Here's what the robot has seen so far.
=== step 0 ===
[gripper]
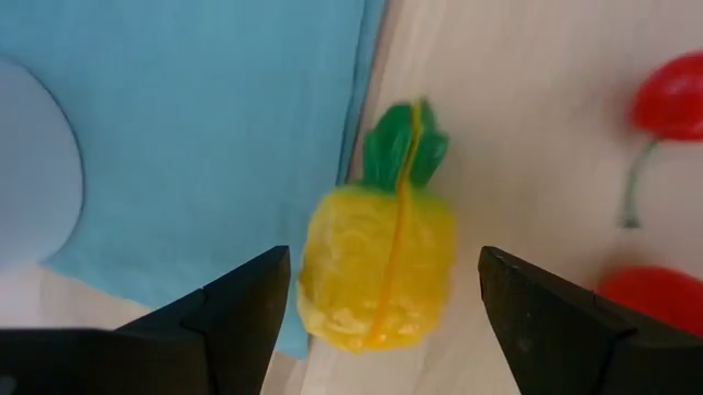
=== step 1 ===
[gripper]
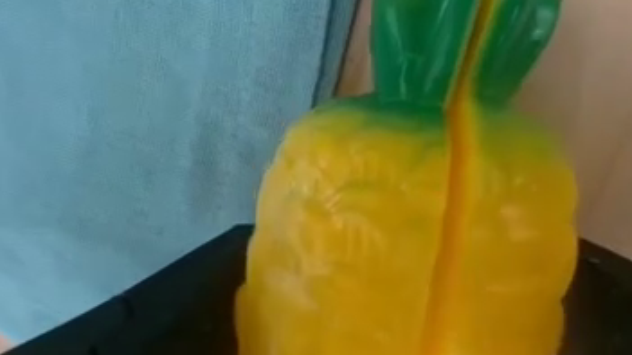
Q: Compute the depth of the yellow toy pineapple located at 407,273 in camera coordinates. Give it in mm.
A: 76 millimetres
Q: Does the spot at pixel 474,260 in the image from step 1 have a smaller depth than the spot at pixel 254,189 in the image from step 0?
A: Yep
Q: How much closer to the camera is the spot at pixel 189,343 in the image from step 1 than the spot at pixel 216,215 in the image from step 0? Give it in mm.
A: 69 millimetres
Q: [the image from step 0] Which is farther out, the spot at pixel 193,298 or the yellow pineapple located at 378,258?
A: The yellow pineapple located at 378,258
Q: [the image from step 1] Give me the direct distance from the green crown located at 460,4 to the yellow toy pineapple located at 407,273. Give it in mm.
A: 37 millimetres
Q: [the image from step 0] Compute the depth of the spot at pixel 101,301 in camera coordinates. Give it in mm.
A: 167 millimetres
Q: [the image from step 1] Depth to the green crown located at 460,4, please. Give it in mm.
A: 78 millimetres
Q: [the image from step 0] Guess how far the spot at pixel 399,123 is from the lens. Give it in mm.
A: 111 millimetres
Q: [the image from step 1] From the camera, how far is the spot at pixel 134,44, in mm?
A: 112 millimetres
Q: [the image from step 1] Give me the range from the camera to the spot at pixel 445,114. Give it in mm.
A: 80 millimetres
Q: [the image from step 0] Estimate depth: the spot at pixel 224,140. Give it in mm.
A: 137 millimetres
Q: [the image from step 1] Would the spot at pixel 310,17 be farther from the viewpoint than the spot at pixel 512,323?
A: Yep
